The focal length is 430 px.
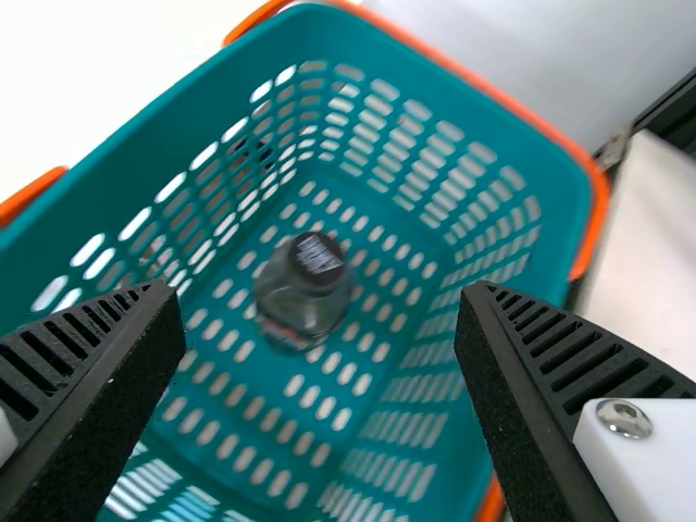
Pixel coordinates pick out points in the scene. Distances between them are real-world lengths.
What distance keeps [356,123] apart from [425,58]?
0.323 feet

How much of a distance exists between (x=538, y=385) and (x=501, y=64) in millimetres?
669

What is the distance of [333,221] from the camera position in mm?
469

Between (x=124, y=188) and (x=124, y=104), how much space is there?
0.265m

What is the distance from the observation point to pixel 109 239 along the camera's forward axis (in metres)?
0.260

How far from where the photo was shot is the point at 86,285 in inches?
10.31

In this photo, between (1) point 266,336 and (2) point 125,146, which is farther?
(1) point 266,336

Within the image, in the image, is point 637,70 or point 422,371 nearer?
point 422,371

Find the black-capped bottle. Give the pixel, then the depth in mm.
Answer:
[302,299], 274 mm

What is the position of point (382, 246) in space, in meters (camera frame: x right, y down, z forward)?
(0.038, -0.009, 0.470)

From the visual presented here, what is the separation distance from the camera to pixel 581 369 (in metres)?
0.081

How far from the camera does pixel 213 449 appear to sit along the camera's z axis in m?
0.358

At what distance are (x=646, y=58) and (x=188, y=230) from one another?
0.594 metres

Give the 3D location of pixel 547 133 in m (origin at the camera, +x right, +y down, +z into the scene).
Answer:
(0.156, -0.095, 0.329)

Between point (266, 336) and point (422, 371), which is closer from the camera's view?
point (422, 371)

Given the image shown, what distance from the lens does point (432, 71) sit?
34.1 cm

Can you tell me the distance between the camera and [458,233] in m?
0.442

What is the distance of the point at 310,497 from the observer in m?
0.359
